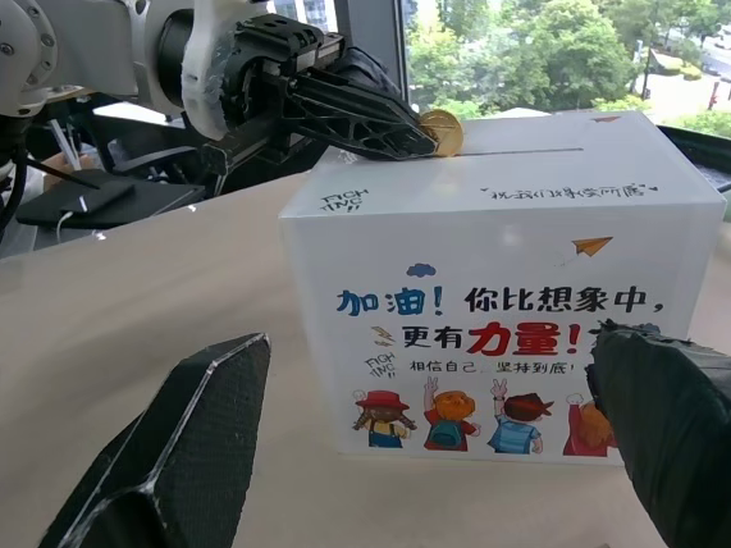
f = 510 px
Question: Would the white box at (467, 272) slide through a gap that the gold coin at (438, 122) only barely fits through?
1: yes
2: no
Answer: 2

Question: Which word should not go in the gap of 'in real life, the white box at (467, 272) is ___ than the gold coin at (438, 122)', bigger or smaller?
1: bigger
2: smaller
Answer: 2

